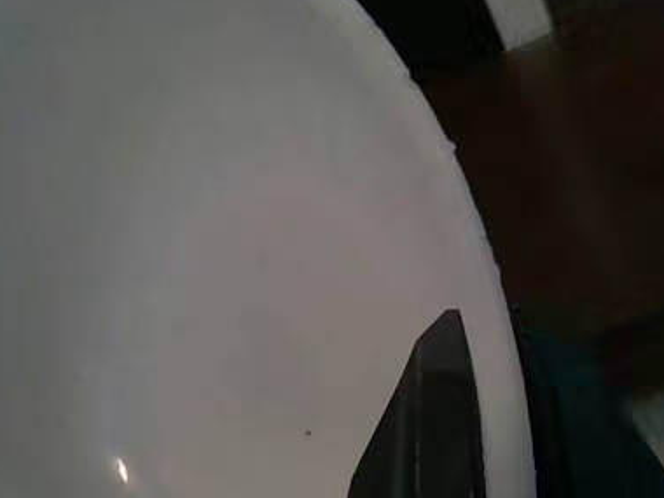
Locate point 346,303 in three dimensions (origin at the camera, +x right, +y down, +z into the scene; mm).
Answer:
(3, 9, 119)

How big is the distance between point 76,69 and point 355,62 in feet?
0.23

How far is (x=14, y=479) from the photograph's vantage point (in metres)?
0.16

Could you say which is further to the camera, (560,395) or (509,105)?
(509,105)

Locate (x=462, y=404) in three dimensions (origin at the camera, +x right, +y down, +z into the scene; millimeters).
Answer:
(14, 16, 74)

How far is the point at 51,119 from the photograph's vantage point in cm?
13.8

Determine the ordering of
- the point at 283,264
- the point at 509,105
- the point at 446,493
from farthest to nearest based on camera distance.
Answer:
the point at 509,105 > the point at 283,264 > the point at 446,493

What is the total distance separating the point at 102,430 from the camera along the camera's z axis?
0.16m

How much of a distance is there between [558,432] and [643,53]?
82.6 cm

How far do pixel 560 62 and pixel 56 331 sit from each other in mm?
784

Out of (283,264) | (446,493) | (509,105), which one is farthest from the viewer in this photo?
(509,105)

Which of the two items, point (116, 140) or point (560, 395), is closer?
point (560, 395)

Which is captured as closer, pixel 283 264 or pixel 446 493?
pixel 446 493

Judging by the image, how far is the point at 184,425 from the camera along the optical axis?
0.15 meters

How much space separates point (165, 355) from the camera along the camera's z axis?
15.0cm

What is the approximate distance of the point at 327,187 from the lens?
0.386 ft

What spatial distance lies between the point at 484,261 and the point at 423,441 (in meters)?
0.02

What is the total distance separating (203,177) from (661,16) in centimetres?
83.4

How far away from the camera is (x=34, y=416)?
0.16 m

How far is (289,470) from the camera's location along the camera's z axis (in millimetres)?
132

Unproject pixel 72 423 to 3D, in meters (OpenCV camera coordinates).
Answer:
(-0.055, 0.037, 0.158)

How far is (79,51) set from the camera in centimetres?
12.6

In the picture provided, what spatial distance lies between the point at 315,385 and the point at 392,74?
6.8cm
